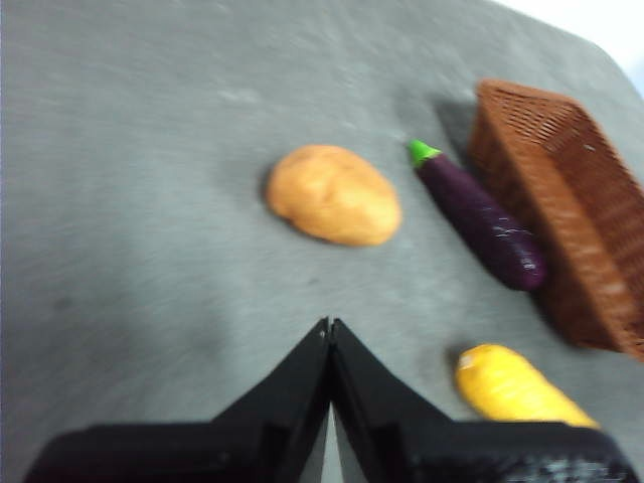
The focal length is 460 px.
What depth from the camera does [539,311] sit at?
404 millimetres

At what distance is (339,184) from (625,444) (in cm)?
31.9

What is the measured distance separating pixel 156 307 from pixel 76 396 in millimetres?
57

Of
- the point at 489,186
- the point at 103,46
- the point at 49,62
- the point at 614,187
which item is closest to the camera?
the point at 49,62

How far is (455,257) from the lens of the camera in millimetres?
390

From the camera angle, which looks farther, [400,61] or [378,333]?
[400,61]

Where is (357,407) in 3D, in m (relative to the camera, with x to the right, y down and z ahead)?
(0.005, 0.030, 0.084)

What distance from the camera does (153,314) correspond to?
9.75 inches

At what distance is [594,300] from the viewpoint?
0.337m

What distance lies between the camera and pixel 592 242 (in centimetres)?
48.5

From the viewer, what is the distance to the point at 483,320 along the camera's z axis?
0.366m

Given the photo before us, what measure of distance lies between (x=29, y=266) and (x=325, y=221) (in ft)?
0.536

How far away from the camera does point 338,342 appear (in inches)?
4.47

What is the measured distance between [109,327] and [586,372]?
1.221ft

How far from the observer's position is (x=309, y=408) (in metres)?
0.091

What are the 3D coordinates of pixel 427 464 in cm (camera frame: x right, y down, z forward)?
(1.1, 2.5, 5.2)

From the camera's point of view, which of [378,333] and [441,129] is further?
[441,129]

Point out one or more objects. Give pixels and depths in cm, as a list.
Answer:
- purple vegetable (484,219): 38.0 cm
- potato (335,194): 28.7 cm
- corn (512,384): 29.6 cm
